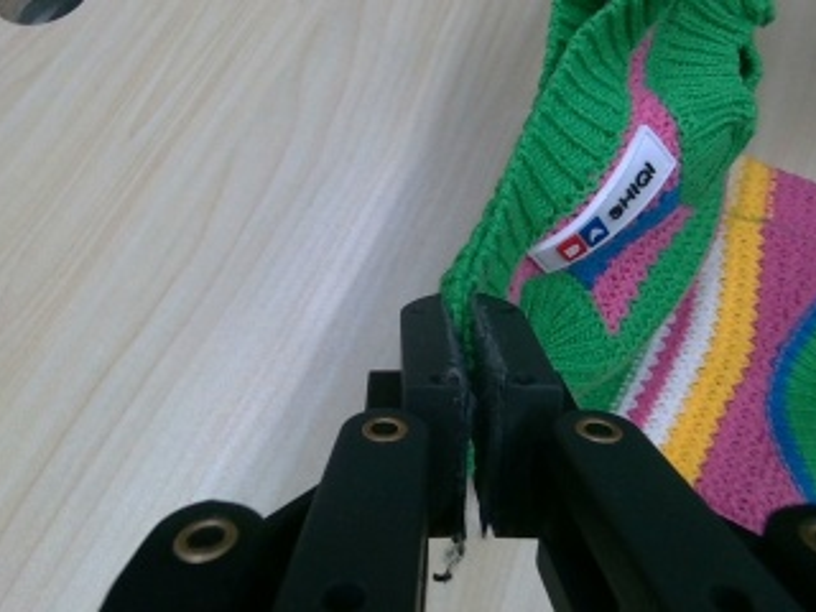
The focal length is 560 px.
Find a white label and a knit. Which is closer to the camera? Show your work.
White label: at (643, 172), depth ≈ 10.7 cm
Knit: at (784, 393), depth ≈ 19.0 cm
Compare the depths: 10.7 < 19.0
Closer: white label
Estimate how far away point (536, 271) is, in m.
0.122
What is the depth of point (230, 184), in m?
0.232
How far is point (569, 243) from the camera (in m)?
0.111
